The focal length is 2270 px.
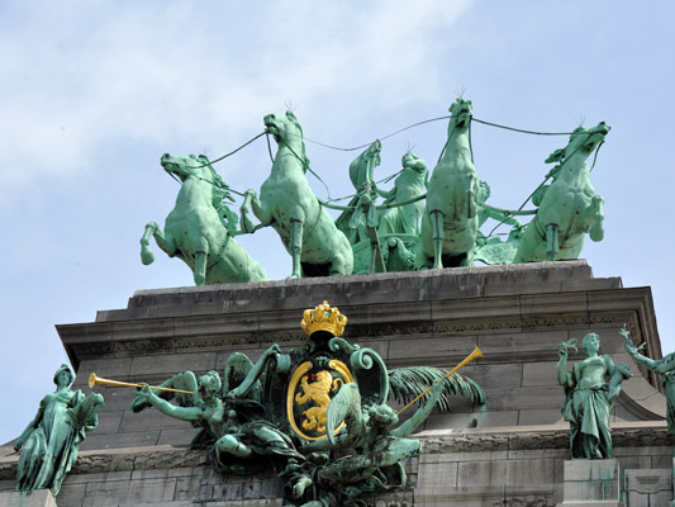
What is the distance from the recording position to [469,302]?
102ft

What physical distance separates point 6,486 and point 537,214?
9.99 m

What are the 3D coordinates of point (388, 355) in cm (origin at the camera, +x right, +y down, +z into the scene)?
(70, 140, 3108)

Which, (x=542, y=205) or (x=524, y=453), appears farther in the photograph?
(x=542, y=205)

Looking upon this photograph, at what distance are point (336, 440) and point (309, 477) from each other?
57 centimetres

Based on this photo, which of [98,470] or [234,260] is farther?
[234,260]

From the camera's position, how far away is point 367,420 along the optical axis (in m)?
28.6

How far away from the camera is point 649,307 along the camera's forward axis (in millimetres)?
31031

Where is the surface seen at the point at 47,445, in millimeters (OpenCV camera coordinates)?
(-3795, 2511, 29627)

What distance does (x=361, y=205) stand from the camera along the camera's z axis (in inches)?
1470

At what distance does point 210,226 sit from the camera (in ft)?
117

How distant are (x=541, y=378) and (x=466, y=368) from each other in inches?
41.9

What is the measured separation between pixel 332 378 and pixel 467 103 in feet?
24.5

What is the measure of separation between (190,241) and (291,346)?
458 cm

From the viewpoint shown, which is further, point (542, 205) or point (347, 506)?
point (542, 205)

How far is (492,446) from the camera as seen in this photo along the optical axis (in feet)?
93.9

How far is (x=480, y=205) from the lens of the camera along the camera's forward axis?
35.4 m

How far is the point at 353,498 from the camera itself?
2838 centimetres

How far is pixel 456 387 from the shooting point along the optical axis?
98.2ft

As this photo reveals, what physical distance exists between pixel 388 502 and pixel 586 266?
5.20 metres

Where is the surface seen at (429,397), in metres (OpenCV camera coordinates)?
(1.20, 1.86, 29.29)
